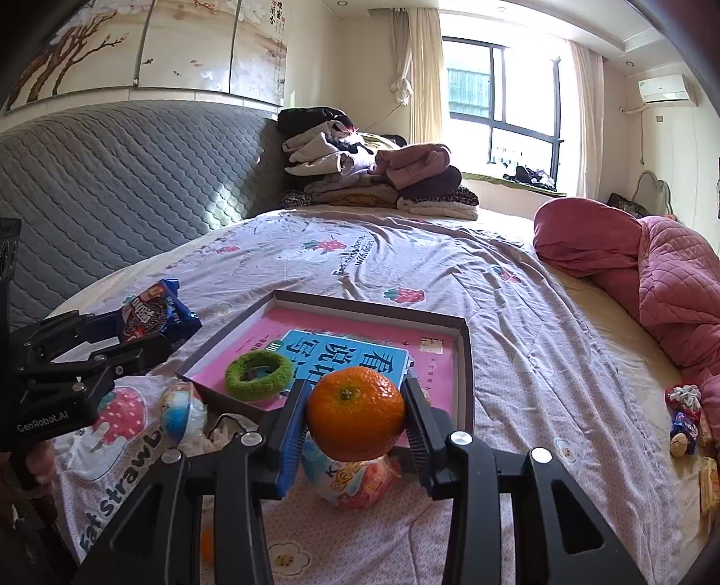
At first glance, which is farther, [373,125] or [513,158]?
[513,158]

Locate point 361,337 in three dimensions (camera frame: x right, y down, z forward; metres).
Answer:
(0.006, 0.031, 0.380)

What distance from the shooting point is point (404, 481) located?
19.6 cm

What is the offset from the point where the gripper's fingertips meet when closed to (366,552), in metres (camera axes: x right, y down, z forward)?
(0.005, 0.133, 0.013)

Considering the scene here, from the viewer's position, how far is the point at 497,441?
8.73 inches

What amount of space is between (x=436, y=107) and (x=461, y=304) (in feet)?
8.234

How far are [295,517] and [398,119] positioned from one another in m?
2.959

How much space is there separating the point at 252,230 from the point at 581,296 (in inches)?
38.56

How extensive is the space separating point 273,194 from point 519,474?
1.469 meters

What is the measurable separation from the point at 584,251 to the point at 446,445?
82.8 centimetres

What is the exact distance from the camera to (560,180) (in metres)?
2.408

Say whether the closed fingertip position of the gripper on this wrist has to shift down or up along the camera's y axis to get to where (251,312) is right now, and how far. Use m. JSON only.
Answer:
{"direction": "up", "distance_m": 0.041}

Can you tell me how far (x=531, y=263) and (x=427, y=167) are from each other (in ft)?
2.407

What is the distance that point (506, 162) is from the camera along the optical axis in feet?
8.501

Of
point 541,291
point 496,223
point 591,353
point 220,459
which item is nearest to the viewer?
point 220,459

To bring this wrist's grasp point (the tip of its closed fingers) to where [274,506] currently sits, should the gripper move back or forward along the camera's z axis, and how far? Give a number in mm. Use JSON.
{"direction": "forward", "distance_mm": 42}

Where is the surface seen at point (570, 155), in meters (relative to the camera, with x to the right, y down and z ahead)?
(2.359, -1.762, 1.981)

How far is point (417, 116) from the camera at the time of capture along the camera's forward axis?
2.090 metres

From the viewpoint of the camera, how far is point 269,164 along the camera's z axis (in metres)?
1.225

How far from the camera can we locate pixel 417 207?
1165 mm

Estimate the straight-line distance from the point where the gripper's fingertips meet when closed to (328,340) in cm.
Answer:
24.4

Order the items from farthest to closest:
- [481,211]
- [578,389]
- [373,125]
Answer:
[373,125]
[481,211]
[578,389]

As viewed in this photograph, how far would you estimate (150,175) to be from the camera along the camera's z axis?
0.628m

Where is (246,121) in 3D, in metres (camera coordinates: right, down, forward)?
(-0.544, -0.949, 1.028)

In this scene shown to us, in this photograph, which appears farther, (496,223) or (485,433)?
(496,223)

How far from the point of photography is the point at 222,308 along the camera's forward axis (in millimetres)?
427

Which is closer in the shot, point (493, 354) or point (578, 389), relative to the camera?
point (578, 389)
